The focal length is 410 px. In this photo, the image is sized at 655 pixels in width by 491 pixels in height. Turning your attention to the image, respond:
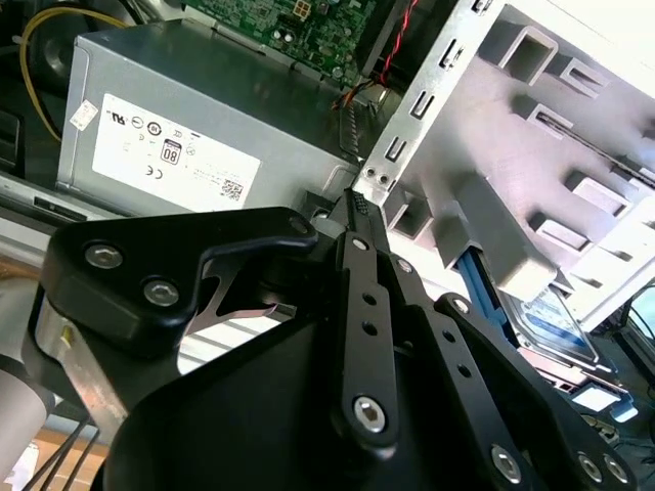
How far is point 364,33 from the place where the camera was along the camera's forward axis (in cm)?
24.2

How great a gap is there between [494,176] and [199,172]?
0.876ft

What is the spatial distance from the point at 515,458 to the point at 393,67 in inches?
6.20

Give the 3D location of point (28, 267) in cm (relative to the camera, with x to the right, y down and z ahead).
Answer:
(-32.3, 2.6, 43.4)

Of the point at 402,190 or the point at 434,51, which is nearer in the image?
the point at 434,51

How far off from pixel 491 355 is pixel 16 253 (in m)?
0.50

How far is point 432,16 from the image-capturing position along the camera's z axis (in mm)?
164

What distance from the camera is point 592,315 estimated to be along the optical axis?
45.2 centimetres

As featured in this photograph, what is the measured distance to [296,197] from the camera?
0.21 m

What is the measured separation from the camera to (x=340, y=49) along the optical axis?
11.82 inches

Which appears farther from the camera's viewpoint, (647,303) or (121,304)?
(647,303)

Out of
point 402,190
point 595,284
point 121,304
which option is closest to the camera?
point 121,304

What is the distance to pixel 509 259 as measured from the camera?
25.7 centimetres

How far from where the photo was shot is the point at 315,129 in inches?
8.56

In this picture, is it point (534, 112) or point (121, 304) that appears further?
point (534, 112)

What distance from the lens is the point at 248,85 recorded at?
227 mm

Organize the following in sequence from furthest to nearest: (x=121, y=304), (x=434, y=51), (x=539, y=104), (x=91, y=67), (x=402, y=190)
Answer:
(x=402, y=190), (x=539, y=104), (x=91, y=67), (x=434, y=51), (x=121, y=304)

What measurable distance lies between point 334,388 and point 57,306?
0.171 ft

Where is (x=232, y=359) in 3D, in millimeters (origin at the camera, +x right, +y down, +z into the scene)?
(-17, 21, 73)

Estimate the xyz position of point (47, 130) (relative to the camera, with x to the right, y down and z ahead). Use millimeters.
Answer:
(-189, -76, 271)

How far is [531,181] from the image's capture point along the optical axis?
36.2cm

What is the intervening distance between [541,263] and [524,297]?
0.03 m
